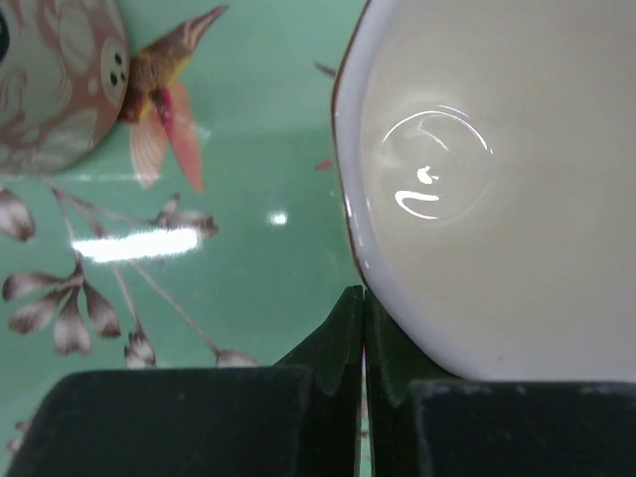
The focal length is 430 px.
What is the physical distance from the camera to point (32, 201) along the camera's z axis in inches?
6.84

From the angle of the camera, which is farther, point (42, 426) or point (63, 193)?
point (63, 193)

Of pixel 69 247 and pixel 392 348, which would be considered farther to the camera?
pixel 69 247

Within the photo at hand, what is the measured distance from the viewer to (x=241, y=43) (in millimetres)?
165

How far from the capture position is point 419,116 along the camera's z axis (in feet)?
0.519

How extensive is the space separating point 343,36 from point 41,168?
0.115m

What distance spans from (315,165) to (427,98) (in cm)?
4.9

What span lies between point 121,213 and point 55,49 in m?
0.068

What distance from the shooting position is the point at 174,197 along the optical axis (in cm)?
17.3

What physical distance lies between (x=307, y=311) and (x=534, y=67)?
127 millimetres

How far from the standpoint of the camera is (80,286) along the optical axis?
178mm

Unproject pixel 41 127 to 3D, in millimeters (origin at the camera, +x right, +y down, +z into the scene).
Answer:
(-76, -31, 128)

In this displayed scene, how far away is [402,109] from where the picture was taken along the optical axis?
157 mm

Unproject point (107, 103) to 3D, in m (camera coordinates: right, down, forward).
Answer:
(-0.069, -0.044, 0.151)

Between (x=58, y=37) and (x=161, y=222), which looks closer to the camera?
(x=58, y=37)

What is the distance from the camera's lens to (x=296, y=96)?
0.168 meters

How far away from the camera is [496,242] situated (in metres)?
0.154
